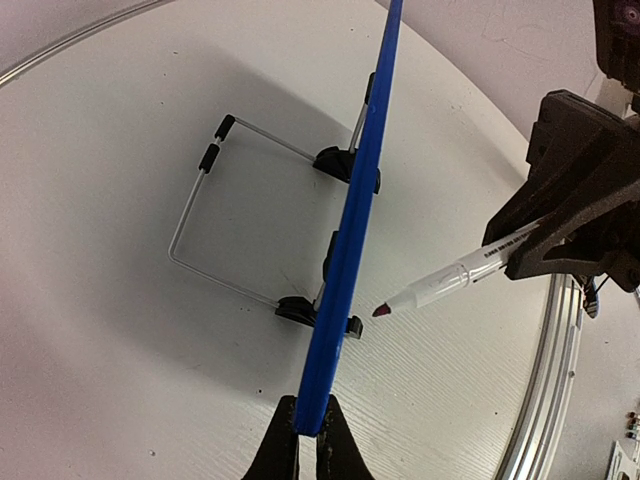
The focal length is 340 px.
[INFO] wrist-cam end effector alignment to the marker @ 476,265: Right by 5.6 cm, up by 3.1 cm
[INFO] remaining stroke from the gripper tips to the marker @ 476,265: 3.0 cm
